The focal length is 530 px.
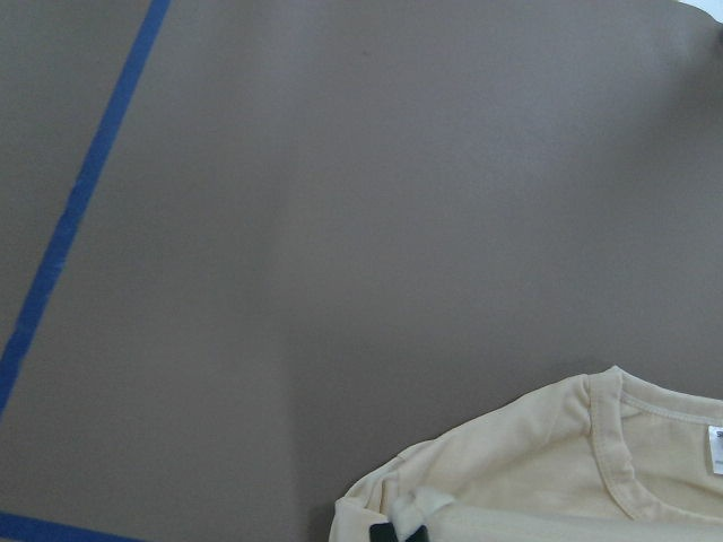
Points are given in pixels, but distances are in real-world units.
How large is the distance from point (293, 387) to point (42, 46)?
0.225 meters

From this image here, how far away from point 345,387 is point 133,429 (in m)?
0.102

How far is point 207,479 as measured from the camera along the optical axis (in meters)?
0.248

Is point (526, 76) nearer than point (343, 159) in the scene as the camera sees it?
No

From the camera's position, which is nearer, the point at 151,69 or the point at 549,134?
the point at 151,69

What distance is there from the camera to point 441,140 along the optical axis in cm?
31.2

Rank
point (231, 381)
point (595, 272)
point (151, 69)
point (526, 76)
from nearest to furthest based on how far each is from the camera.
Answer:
point (231, 381), point (151, 69), point (595, 272), point (526, 76)

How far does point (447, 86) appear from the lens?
0.321 m

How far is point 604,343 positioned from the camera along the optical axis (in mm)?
304

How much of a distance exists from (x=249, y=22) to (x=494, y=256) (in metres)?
0.197

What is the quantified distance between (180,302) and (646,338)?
0.265 m

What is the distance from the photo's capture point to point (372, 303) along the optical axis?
0.282 meters

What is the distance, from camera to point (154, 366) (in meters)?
0.254

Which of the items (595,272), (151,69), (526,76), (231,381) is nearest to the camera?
(231,381)

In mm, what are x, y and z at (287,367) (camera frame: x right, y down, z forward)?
(-38, 47, 266)

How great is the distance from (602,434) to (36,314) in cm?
29.9

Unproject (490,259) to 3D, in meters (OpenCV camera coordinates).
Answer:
(0.074, -0.009, 0.301)

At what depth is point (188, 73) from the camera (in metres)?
0.291

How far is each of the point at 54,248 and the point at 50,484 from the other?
0.110 metres

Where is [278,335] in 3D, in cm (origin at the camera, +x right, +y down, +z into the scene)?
(-4.3, 3.2, 26.9)

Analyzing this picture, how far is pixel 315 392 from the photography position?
26.6cm

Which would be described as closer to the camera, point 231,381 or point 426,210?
point 231,381

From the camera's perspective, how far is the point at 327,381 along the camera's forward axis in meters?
0.269
